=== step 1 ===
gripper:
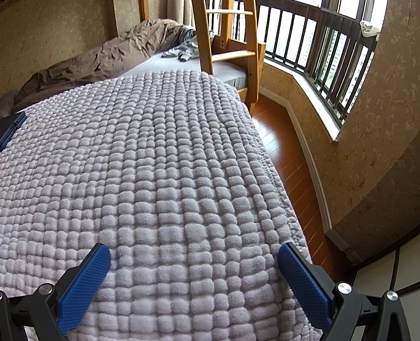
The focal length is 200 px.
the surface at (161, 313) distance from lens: 8.1 centimetres
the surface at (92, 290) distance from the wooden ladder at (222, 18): 146.4 centimetres
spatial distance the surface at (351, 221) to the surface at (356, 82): 81.2 centimetres
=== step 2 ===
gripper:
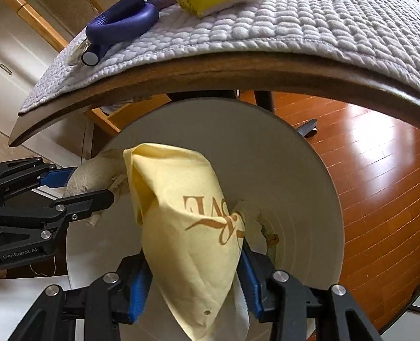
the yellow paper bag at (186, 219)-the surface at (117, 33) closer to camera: the yellow paper bag at (186, 219)
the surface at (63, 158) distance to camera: 115.2 centimetres
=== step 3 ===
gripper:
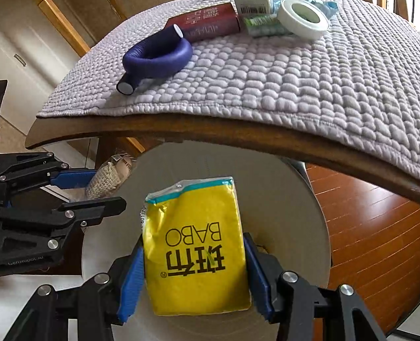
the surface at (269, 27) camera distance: 15.1 centimetres
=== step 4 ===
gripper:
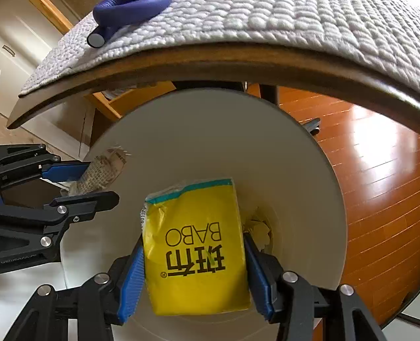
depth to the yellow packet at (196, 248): 9.4 centimetres
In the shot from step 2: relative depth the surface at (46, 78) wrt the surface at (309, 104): -86.2 centimetres
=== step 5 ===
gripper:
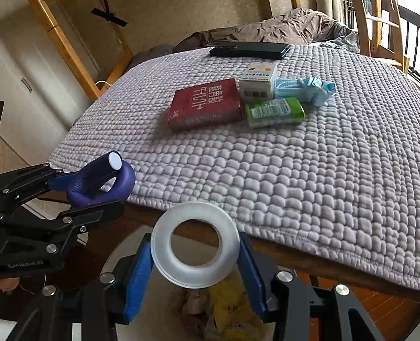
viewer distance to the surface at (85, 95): 152.6 centimetres
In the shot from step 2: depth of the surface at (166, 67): 9.9 centimetres
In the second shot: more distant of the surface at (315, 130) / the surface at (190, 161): the surface at (315, 130)
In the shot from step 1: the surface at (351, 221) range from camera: 79.3 centimetres
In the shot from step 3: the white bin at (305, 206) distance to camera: 16.7 centimetres
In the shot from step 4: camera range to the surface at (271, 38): 7.0 centimetres
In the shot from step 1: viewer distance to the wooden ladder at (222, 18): 107.1 centimetres
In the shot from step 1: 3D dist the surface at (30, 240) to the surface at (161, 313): 10.3 centimetres
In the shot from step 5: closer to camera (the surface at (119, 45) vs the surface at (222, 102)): the surface at (222, 102)
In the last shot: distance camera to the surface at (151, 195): 18.6 centimetres
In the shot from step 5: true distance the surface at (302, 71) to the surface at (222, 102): 16.0 centimetres
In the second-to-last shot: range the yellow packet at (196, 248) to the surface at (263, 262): 3.3 centimetres
